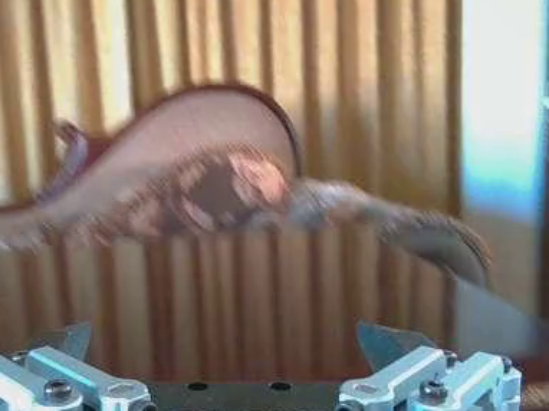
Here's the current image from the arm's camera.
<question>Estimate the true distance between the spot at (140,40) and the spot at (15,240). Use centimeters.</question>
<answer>113.4 centimeters</answer>
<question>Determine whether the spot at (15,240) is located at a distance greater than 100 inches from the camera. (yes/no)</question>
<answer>no</answer>
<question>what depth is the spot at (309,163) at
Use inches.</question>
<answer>104.9 inches</answer>
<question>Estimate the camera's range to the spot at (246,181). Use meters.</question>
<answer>1.717 meters</answer>
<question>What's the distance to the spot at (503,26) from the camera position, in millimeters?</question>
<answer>2064 millimeters</answer>
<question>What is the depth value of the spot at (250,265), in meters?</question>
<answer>0.653 meters</answer>
